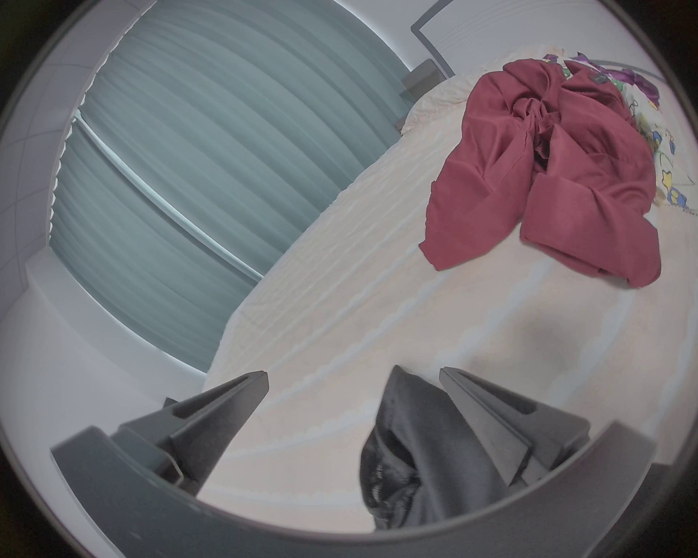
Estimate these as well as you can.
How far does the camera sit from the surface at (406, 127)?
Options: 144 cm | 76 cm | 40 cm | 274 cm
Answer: 76 cm
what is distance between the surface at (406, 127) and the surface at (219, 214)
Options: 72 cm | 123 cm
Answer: 123 cm
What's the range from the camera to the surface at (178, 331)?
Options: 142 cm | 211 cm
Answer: 142 cm
